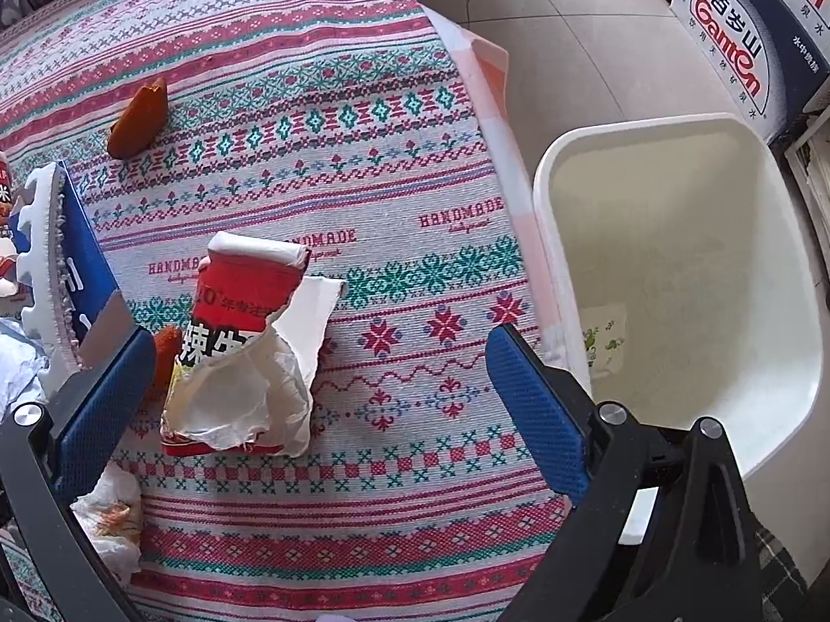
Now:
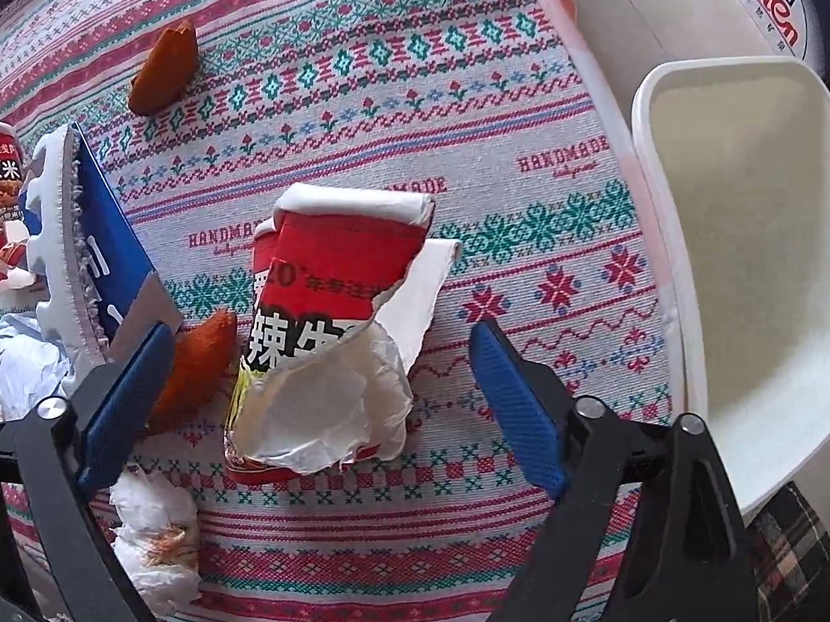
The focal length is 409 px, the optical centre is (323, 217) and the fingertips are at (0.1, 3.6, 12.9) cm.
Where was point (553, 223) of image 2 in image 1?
[445, 271]
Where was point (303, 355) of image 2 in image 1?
[218, 355]
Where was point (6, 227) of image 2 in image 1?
out of view
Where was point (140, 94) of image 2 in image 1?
[117, 141]
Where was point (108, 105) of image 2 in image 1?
[89, 145]
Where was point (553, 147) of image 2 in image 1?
[452, 206]
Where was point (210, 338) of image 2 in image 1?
[159, 347]
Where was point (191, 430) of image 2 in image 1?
[139, 424]
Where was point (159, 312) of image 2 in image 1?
[121, 324]
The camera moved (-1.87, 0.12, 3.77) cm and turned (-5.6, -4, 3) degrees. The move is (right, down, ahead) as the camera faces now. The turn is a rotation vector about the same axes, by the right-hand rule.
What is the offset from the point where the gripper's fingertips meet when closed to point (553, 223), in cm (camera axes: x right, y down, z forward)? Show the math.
Same point in image 1: (445, 271)
Lens distortion: too large to triangulate
Estimated depth ≈ 13.5 cm
Right of the camera ≈ 8.6 cm
Down from the camera ≈ 0.2 cm
Offset = (right, down, depth) - fingertips = (8.6, 0.2, 13.5) - (0.1, 3.6, 12.9) = (8.5, -3.4, 0.6) cm
If I closed now, would that point be between the fingertips? no
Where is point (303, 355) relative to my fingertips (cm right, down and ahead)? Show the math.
Same point in image 1: (218, 355)
Lens distortion: too large to triangulate
Estimated depth ≈ 9.3 cm
Right of the camera ≈ -0.5 cm
Down from the camera ≈ 3.3 cm
Offset = (right, down, depth) - fingertips = (-0.5, 3.3, 9.3) - (0.1, 3.6, 12.9) = (-0.6, -0.3, -3.6) cm
If I closed now, would that point be between the fingertips? maybe
